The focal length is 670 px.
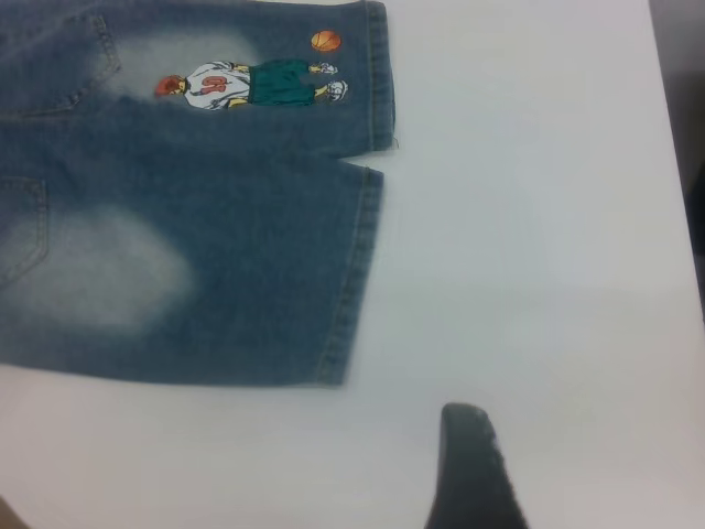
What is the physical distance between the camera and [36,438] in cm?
43.2

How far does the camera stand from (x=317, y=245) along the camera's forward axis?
1.638ft

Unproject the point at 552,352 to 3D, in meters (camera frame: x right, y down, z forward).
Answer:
(0.136, 0.054, 0.444)

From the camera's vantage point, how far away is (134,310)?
1.558ft

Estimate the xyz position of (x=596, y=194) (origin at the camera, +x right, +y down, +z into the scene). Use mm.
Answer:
(189, -58, 511)

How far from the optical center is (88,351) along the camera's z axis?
46.1 centimetres

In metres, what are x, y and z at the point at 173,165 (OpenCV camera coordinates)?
(-0.140, -0.085, 0.546)

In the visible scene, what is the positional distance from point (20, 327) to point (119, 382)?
0.090 m

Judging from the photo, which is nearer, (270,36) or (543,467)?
(543,467)

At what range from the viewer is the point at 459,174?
52.7cm

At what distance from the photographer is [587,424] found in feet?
1.373

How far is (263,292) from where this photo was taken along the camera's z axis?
0.477 m

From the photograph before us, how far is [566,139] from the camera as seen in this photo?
0.541 meters

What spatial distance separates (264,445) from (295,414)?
0.027 m

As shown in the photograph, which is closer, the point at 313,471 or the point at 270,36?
the point at 313,471

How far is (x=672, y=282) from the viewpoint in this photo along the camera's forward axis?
18.44 inches

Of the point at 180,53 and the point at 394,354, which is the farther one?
the point at 180,53

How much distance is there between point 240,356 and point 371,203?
0.517ft

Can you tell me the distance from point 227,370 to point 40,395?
124mm

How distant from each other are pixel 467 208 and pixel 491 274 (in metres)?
0.060

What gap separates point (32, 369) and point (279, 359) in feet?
0.550
